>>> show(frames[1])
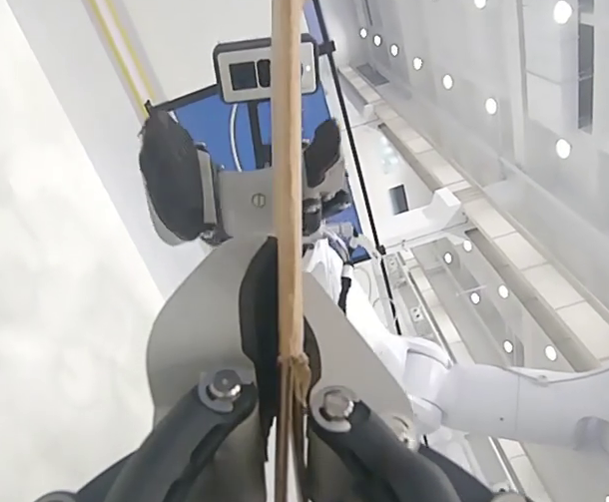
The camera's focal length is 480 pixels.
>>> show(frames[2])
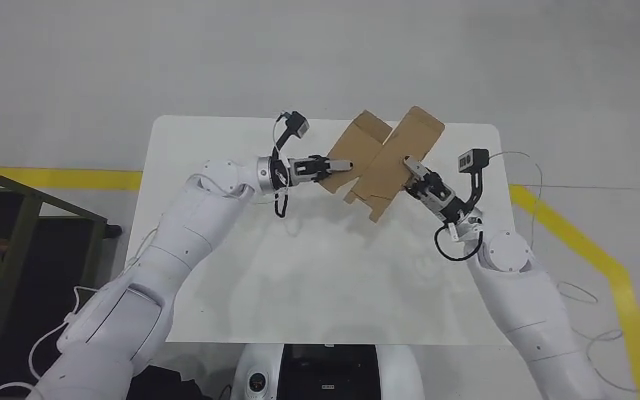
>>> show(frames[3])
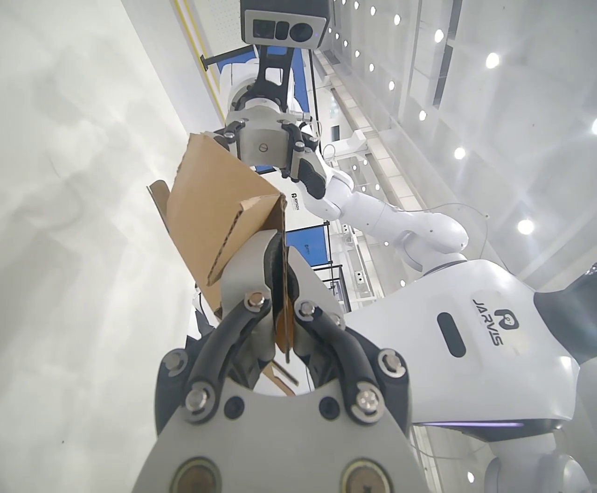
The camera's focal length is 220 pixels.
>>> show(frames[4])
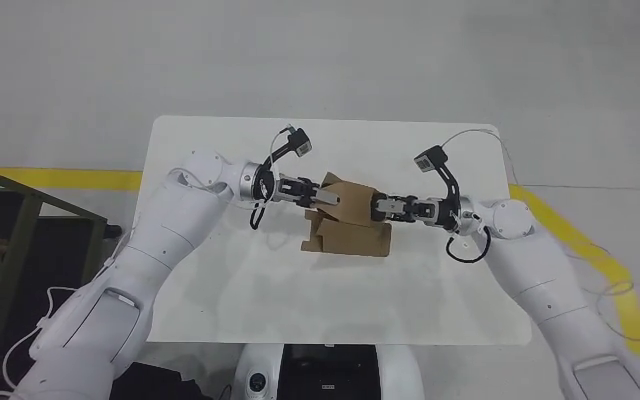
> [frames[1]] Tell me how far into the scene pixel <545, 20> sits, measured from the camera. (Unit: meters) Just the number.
4.79
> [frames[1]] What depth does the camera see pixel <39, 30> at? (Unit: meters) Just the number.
1.96
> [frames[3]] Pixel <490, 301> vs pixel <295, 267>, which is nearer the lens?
pixel <295, 267>
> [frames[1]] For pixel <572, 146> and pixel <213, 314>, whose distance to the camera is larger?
pixel <572, 146>
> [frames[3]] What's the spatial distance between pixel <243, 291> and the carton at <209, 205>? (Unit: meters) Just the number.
0.05
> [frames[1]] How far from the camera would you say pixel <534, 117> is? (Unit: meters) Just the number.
5.35
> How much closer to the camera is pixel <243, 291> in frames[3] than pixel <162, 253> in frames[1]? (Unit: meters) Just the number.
2.37
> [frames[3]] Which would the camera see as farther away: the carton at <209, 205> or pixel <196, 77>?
pixel <196, 77>
